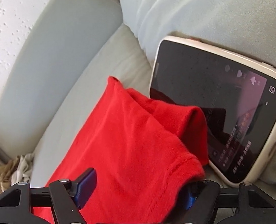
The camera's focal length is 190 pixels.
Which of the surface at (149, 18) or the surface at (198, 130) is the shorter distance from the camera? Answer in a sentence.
Looking at the surface at (149, 18) and the surface at (198, 130), the camera sits closer to the surface at (198, 130).
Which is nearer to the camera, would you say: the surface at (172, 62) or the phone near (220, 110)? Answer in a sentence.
From the camera's viewpoint, the closer of the surface at (172, 62) and the phone near (220, 110) is the phone near (220, 110).
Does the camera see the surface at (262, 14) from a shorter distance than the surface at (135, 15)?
Yes.
